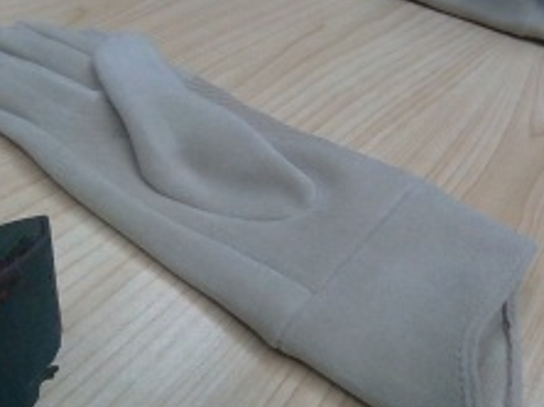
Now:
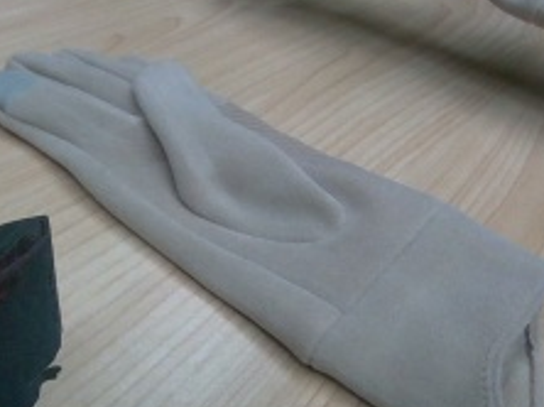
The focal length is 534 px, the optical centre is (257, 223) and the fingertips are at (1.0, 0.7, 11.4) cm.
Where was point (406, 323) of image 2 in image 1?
[379, 303]
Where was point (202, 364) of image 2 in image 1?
[165, 350]
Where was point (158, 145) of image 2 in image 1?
[118, 121]
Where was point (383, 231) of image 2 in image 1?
[356, 208]
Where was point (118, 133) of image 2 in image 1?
[77, 109]
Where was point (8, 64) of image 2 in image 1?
out of view
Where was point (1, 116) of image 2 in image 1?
out of view
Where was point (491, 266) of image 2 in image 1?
[467, 242]
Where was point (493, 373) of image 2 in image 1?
[469, 353]
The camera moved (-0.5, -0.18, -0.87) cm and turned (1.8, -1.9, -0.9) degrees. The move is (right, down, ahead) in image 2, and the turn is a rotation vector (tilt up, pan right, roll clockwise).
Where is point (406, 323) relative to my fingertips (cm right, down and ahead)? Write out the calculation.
Match in image 1: (379, 303)
Lens distortion: small
Corrected for the turn = (379, 303) rotated by (-1.8, 1.9, 0.9) degrees = (397, 323)
Disparity in x = 397 - 406 = -9 px, too small to triangulate
Estimated depth ≈ 16.3 cm
Right of the camera = (x - centre x) · depth / focal length = (406 - 257) · 16.3 / 534 = 4.5 cm
Down from the camera = (y - centre y) · depth / focal length = (323 - 223) · 16.3 / 534 = 3.1 cm
From the fingertips = (right, down, depth) - fingertips = (4.5, 3.1, 16.3) - (1.0, 0.7, 11.4) = (3.5, 2.4, 4.9) cm
Would the fingertips close on that exact spot? no
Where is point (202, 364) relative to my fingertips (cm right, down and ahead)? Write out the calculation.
Match in image 1: (165, 350)
Lens distortion: small
Corrected for the turn = (165, 350) rotated by (-1.8, 1.9, 0.9) degrees = (180, 366)
Disparity in x = 180 - 202 = -22 px
Pixels from centre = 180 - 257 = -77 px
Depth = (focal length · move right - pixels from centre · move ahead) / disparity = (534 · (-0.5) - (-77) · (-0.87)) / (-22) = (-267 - 66.99) / (-22) = -333.99 / (-22) = 15.2 cm
Right of the camera = (x - centre x) · depth / focal length = (202 - 257) · 15.2 / 534 = -1.6 cm
Down from the camera = (y - centre y) · depth / focal length = (364 - 223) · 15.2 / 534 = 4.0 cm
From the fingertips = (right, down, depth) - fingertips = (-1.6, 4.0, 15.2) - (1.0, 0.7, 11.4) = (-2.6, 3.3, 3.8) cm
Would the fingertips close on that exact spot? no
